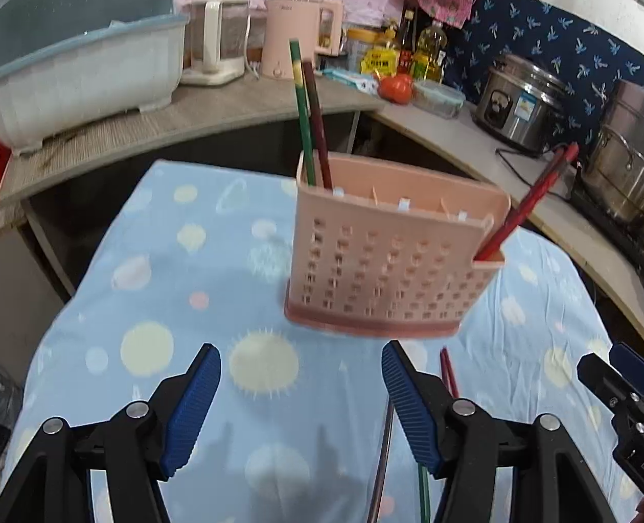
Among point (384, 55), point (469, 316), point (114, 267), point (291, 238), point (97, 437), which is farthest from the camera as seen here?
point (384, 55)

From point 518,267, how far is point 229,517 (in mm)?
449

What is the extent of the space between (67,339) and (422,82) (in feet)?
3.315

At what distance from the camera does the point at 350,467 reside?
0.210 metres

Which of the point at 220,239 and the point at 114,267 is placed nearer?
the point at 114,267

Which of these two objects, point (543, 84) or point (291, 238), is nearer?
point (291, 238)

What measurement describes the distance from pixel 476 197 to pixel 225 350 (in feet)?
0.873

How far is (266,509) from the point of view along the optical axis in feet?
0.580

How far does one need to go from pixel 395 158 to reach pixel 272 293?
681 millimetres

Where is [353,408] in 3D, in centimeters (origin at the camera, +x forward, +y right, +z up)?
(24.7, 2.8, -12.5)

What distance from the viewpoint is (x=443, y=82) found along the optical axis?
3.682 ft

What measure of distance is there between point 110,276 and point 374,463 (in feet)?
1.042

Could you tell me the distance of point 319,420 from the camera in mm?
236

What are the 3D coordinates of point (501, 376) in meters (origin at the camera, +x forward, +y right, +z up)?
(0.282, 0.194, -0.121)

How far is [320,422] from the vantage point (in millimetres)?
235

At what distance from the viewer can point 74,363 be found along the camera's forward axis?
21.5 cm

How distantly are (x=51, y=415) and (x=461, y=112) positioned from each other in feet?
3.896

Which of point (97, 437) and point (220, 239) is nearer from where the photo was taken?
point (97, 437)

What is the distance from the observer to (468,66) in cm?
98.2

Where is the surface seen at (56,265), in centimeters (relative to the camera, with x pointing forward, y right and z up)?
(44.5, -50.6, -0.7)

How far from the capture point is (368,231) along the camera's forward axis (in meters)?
0.215

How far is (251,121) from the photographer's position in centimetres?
50.3

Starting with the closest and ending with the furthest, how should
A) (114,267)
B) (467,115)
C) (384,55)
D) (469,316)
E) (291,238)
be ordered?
(114,267) < (469,316) < (291,238) < (384,55) < (467,115)
